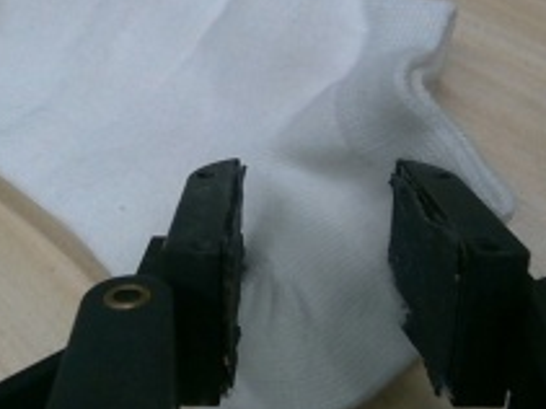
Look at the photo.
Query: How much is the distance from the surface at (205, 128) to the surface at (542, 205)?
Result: Roughly 0.07 meters in a straight line.
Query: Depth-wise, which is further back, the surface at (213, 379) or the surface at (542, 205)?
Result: The surface at (542, 205) lies farther out.
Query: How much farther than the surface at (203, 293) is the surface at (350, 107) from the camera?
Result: Close to 0.03 meters.
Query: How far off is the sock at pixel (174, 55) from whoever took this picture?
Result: It's roughly 0.13 meters from the lens.
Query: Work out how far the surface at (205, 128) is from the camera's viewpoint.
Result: The camera is 0.12 meters from the surface at (205, 128).
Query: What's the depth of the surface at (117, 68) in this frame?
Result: Around 0.13 meters.
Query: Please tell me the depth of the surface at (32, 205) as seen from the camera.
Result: That's 0.13 meters.
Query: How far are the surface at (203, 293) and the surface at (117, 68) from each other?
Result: Estimated: 0.08 meters.
